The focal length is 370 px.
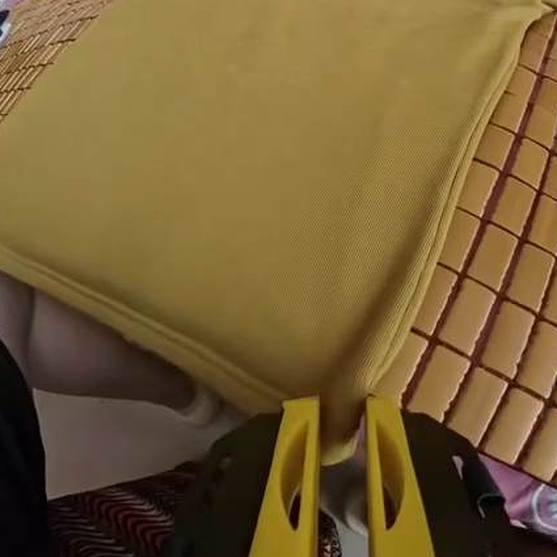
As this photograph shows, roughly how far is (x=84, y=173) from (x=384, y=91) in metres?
0.240

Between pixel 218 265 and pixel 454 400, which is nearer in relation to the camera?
pixel 454 400

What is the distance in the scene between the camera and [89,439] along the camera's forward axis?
887mm

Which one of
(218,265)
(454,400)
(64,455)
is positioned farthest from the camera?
(64,455)

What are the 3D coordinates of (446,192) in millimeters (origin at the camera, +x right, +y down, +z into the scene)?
(100, -59, 216)

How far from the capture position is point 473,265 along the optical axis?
0.645ft

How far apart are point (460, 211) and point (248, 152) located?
14.4cm

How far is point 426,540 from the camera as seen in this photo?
0.180 ft

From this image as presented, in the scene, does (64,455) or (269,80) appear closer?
(269,80)

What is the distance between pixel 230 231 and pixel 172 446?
29.63 inches

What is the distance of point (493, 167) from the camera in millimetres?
220

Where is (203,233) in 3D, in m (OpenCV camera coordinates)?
(-0.048, -0.030, 0.242)

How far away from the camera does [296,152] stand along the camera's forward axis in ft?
0.820

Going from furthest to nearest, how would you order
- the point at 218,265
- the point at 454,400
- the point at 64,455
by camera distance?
the point at 64,455
the point at 218,265
the point at 454,400

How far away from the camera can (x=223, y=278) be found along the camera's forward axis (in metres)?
0.225

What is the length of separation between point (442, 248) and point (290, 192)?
100mm

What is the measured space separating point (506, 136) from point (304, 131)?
0.459 feet

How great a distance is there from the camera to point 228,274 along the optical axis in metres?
0.226

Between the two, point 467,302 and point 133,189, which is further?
point 133,189

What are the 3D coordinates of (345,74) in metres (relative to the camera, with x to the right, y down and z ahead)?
(0.044, -0.162, 0.273)

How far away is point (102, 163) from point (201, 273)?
0.149 m

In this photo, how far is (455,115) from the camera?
9.41 inches

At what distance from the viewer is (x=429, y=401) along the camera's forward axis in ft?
0.576
